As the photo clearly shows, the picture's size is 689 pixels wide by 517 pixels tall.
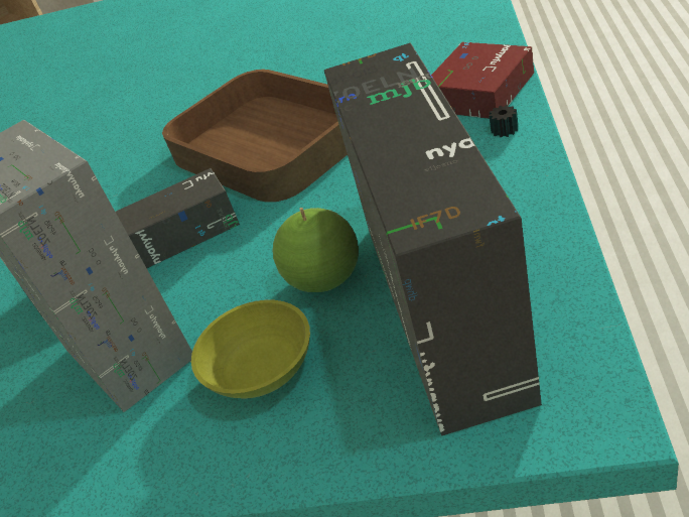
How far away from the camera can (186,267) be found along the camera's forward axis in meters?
0.626

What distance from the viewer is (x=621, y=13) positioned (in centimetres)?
224.6

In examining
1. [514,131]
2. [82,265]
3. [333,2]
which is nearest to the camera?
[82,265]

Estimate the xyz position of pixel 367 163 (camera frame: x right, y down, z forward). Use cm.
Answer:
(1.2, -5.2, 41.5)

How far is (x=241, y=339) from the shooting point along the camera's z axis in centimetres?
53.3

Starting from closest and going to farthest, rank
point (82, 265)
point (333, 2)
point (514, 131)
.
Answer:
1. point (82, 265)
2. point (514, 131)
3. point (333, 2)

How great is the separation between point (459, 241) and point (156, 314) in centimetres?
23.9

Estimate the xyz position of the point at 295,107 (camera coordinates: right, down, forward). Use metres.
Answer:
(-0.050, -0.154, 0.781)

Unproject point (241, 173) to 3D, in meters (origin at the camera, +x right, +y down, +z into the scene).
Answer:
(-0.090, -0.074, 0.665)

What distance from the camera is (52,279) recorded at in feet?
1.469

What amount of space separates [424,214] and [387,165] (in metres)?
0.051

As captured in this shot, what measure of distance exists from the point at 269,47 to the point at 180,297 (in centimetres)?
42.5

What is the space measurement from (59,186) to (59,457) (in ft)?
0.619

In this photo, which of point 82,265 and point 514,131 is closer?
point 82,265

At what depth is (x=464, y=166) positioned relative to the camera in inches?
15.42

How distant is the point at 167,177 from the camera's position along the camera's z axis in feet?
2.433

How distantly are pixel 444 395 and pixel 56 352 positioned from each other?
1.055 ft

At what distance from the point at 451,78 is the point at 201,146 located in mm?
256

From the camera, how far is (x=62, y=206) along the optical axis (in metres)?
0.435

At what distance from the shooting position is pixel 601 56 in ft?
6.854

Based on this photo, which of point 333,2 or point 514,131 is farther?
point 333,2

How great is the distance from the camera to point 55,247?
442mm
